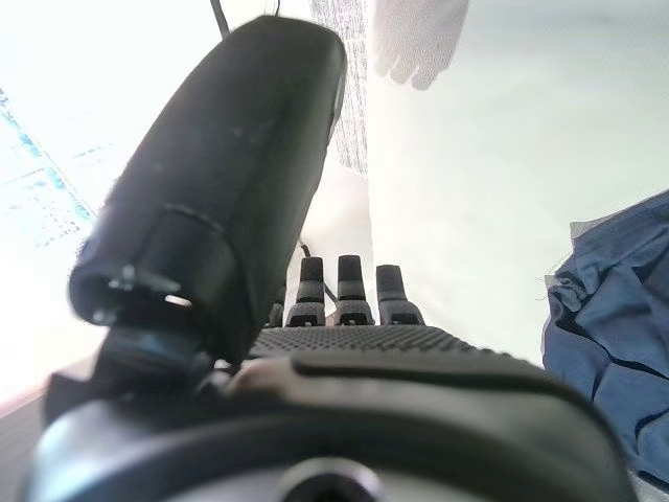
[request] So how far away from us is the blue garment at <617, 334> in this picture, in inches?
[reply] 11.4 in.
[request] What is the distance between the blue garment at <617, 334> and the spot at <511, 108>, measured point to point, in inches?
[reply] 9.6 in
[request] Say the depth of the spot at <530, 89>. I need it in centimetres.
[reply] 32.0 cm or so.
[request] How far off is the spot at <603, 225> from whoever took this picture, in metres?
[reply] Somewhere near 0.295 m.
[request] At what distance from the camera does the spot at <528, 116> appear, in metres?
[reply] About 0.328 m from the camera.
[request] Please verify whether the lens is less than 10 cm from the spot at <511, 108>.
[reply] nope
